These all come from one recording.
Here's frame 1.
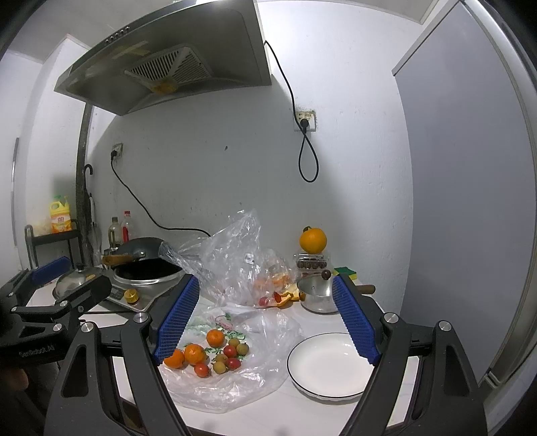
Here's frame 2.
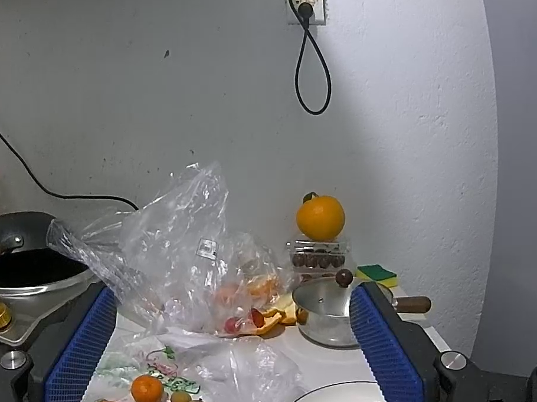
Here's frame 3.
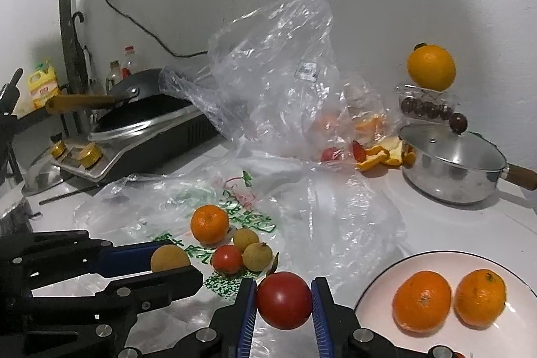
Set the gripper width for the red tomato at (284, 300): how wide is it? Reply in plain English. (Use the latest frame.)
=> It measures about 0.026m.
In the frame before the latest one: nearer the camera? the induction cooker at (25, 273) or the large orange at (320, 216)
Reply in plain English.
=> the induction cooker
